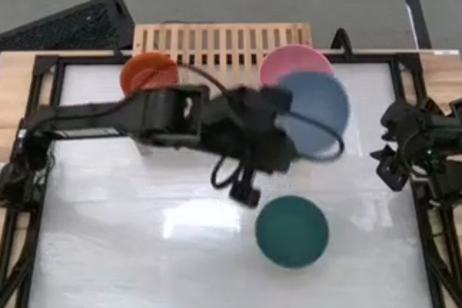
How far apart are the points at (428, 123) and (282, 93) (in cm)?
20.7
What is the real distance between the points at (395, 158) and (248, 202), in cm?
26.4
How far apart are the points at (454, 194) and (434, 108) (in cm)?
20.7
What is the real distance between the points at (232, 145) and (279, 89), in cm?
11.1
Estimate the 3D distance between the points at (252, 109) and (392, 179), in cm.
31.7
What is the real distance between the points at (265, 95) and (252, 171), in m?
0.12
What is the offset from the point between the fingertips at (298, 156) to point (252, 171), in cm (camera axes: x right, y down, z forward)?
-7.8, 1.8, -4.8
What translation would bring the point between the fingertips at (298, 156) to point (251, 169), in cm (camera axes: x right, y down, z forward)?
-8.0, 1.6, -5.1
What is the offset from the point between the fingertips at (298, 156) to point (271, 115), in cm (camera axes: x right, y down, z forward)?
-5.0, -6.6, -5.3
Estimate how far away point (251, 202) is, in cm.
67.0
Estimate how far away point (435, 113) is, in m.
0.80
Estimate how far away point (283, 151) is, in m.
0.61
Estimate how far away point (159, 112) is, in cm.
57.4
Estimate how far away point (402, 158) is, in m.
0.76
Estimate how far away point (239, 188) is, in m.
0.68
